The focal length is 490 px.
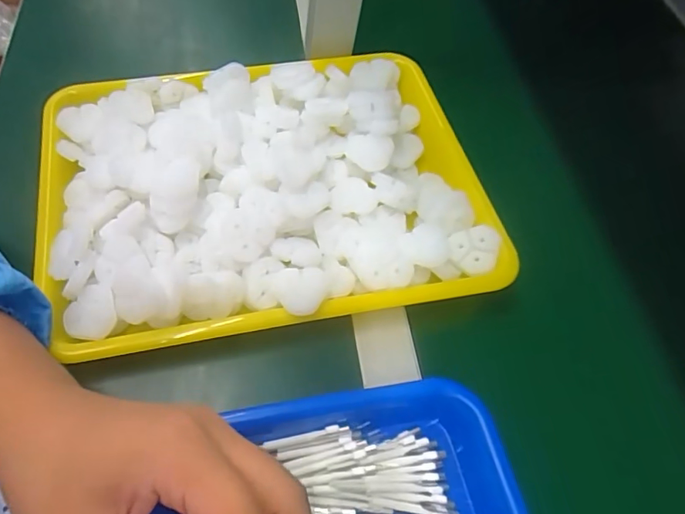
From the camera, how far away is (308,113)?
401 millimetres

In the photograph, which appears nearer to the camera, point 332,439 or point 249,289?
point 332,439

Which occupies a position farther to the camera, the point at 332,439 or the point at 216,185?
the point at 216,185

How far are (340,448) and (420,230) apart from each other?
0.164 m

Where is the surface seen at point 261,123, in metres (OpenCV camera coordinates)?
(-0.065, -0.106, 0.382)

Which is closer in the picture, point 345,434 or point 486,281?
point 345,434

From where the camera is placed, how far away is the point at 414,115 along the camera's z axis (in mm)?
451

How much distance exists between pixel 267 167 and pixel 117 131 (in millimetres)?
132

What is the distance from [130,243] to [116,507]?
178 mm

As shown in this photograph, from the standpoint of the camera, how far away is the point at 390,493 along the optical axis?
290 mm

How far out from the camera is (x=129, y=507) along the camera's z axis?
0.182 metres

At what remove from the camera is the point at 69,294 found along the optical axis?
1.002 feet

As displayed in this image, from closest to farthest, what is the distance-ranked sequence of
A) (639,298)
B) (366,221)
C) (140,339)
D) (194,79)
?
1. (140,339)
2. (366,221)
3. (194,79)
4. (639,298)

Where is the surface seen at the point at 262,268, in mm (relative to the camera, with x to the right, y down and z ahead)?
(-57, 8, 339)

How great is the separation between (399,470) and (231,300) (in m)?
0.147

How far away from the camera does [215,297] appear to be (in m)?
0.318

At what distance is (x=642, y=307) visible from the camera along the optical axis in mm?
1152

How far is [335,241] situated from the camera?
1.193 feet

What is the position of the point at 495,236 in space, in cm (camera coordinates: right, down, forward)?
(10.8, -1.6, 37.7)

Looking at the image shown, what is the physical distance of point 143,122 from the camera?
38.9cm

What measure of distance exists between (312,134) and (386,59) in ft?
0.402

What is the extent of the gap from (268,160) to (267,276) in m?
0.087

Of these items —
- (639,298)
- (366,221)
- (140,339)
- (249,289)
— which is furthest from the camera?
(639,298)
